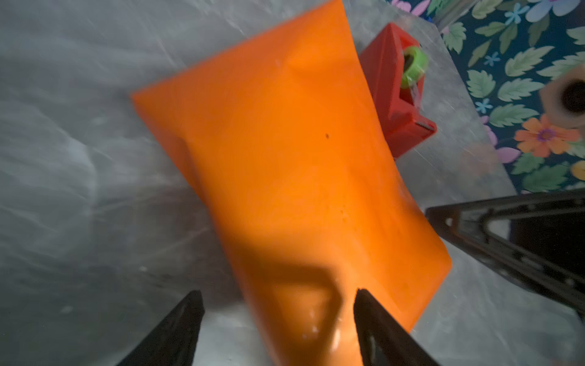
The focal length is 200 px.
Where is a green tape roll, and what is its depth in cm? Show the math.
Location: (415, 57)
Opposite edges: (404, 66), (426, 68)
Apparent span = √((426 − 404)² + (68 − 66)²) = 22 px
Actual span ≈ 2.7 cm
Depth = focal length × actual span ÷ apparent span = 200 × 2.7 ÷ 22 = 24.5 cm
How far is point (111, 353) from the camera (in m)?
0.121
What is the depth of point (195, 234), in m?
0.159
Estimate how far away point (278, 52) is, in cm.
12.5
